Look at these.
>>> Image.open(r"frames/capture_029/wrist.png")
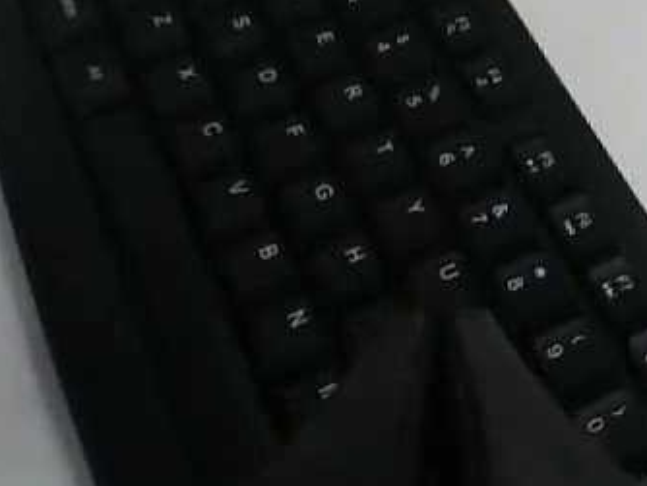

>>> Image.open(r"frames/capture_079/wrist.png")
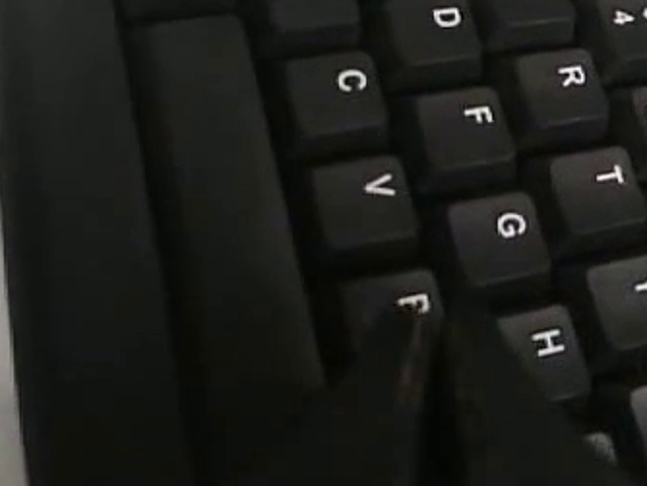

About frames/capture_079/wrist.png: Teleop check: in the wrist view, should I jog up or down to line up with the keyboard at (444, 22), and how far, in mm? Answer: 39 mm up.
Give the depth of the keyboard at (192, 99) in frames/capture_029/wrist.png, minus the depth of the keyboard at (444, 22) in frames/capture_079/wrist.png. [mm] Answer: 90 mm.
